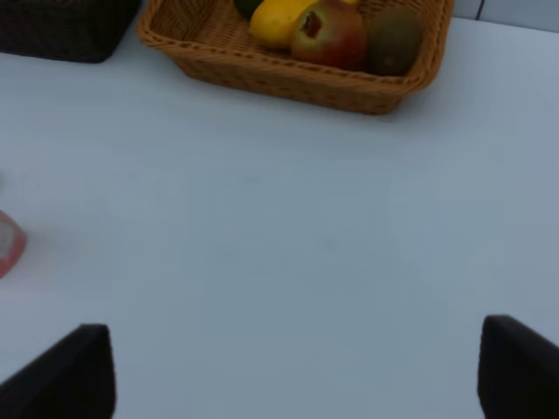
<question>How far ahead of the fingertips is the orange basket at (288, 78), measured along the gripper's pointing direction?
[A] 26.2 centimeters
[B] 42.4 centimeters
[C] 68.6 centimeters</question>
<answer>B</answer>
